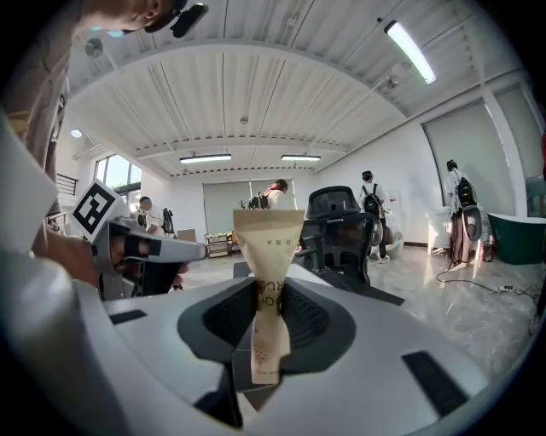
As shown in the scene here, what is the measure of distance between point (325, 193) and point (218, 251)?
13.253ft

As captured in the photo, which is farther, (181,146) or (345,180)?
(345,180)

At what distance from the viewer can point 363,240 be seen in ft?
2.346

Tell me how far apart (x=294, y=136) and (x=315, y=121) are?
64.2cm

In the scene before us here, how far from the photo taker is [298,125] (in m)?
2.339

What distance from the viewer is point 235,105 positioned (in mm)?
1619

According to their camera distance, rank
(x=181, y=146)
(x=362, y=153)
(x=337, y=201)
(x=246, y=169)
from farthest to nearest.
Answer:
(x=246, y=169)
(x=362, y=153)
(x=181, y=146)
(x=337, y=201)

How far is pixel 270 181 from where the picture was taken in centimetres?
464.3

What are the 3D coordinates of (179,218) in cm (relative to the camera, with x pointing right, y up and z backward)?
(-323.2, -7.6, -386.4)

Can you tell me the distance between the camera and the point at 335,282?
47.4cm

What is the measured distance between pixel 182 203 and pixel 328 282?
4.853m

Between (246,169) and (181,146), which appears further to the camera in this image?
(246,169)

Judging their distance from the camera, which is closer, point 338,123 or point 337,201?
point 337,201

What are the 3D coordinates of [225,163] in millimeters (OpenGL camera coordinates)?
(-1465, 1638, -3654)

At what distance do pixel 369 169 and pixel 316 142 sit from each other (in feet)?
5.415

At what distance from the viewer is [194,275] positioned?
2.503 meters

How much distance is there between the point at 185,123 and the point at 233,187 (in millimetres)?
2752

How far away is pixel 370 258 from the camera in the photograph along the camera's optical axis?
7.100ft

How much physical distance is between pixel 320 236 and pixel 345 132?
10.923 feet

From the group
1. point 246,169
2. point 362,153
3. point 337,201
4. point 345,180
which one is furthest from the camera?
point 246,169

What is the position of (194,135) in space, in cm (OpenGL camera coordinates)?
(-159.2, 163.8, -212.2)

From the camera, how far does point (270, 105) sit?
1723mm

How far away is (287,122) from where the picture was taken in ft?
7.240
